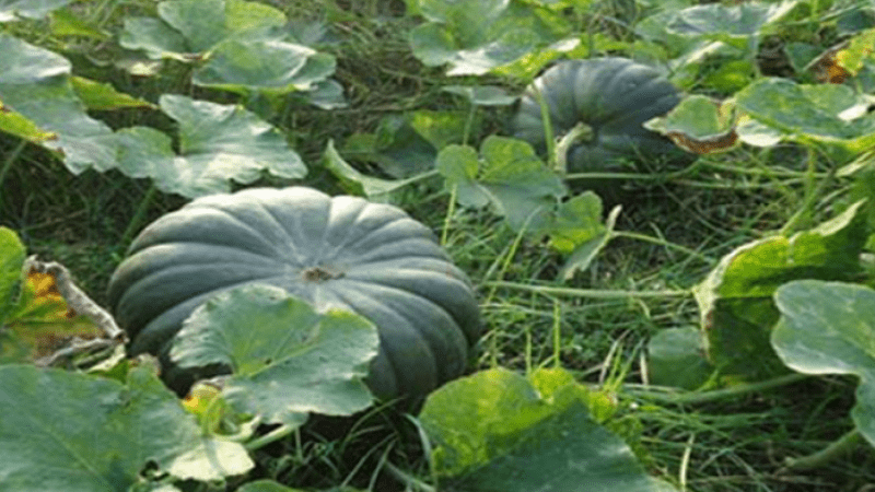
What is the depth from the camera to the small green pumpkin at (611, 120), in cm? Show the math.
Edge pixels: (514, 114), (678, 102)
Physical span across the view ≈ 30.6 cm
Span in the image = √((678 − 514)² + (114 − 102)²) = 164 px
Focal length ≈ 1600 px
Depth = focal length × physical span / span in the image = 1600 × 30.6 / 164 = 298.5 cm
